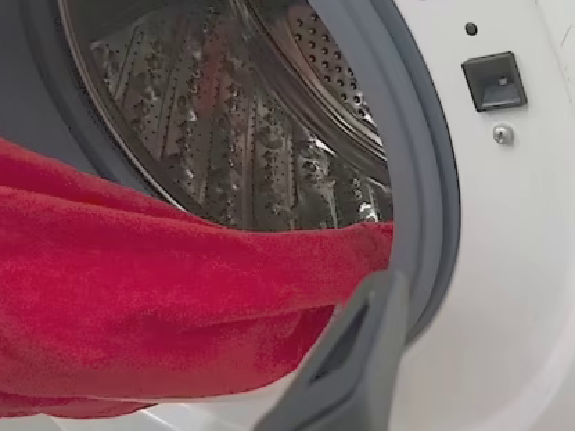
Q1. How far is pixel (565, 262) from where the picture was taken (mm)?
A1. Depth: 269mm.

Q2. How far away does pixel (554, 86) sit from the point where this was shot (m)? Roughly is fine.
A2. Looks like 0.23m.

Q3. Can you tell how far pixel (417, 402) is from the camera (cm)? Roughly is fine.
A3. Approximately 40cm.

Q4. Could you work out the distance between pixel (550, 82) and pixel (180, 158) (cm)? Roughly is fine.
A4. It's about 49cm.

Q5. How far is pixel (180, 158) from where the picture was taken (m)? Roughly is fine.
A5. It's 0.68m away.

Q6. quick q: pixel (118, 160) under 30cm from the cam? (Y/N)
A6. N

